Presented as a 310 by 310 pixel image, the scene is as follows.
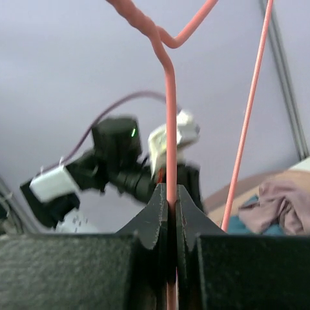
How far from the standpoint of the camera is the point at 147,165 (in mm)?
386

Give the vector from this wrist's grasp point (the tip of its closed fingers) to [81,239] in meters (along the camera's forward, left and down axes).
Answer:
(-0.115, 0.020, -0.010)

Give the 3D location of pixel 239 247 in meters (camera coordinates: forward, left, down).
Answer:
(0.032, -0.011, 0.012)

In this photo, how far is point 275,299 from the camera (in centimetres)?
2.8

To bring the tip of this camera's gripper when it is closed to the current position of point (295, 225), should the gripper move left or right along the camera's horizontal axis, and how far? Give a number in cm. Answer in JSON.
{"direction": "right", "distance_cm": 32.8}

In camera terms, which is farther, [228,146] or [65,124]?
[228,146]

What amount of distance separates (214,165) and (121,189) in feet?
2.005

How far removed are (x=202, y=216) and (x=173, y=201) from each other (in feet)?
0.070

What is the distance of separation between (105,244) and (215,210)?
0.795m

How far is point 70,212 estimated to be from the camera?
0.606 m

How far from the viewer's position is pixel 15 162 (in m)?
0.786

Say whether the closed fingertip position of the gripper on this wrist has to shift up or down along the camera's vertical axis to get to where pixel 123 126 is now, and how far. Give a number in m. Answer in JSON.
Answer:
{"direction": "up", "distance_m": 0.060}

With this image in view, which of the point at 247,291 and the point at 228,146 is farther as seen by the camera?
the point at 228,146

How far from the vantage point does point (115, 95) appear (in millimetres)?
802

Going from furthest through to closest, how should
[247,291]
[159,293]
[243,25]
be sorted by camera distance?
[243,25], [159,293], [247,291]

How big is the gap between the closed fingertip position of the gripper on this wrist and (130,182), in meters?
0.225

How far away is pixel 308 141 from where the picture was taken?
3.142ft

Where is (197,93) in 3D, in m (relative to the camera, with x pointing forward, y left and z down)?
(0.859, -0.148, -0.211)

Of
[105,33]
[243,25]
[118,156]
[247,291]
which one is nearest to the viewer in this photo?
[247,291]

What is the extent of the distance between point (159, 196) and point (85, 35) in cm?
75.0

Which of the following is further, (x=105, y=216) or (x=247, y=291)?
(x=105, y=216)

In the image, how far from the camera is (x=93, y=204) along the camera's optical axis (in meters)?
0.869

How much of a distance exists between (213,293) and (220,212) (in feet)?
2.639

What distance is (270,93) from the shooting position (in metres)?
0.919

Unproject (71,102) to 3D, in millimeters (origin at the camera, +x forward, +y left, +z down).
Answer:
(780, 250, -158)

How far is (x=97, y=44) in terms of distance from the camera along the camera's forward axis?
0.758m

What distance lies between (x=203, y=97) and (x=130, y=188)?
59.1 cm
